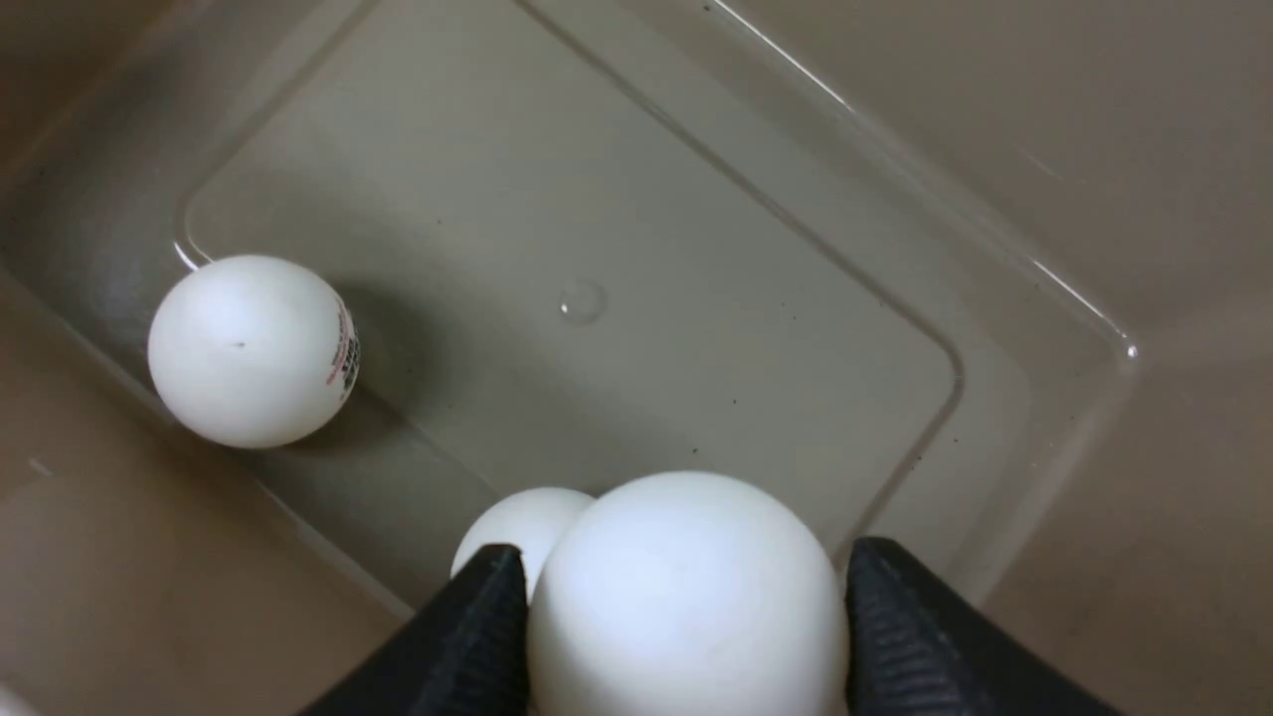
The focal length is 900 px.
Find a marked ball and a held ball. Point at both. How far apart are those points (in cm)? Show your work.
Marked ball: pixel (249, 347), depth ~ 17.7 cm
Held ball: pixel (687, 598), depth ~ 9.8 cm
Gap across the image ~ 8.8 cm
Depth gap = 17.7 - 9.8 = 7.9 cm
Straight-line distance = sqrt(gap across the image**2 + depth gap**2) = sqrt(8.8**2 + 7.9**2) = 11.8 cm
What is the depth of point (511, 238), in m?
0.217
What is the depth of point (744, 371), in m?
0.219
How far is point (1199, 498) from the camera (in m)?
0.190
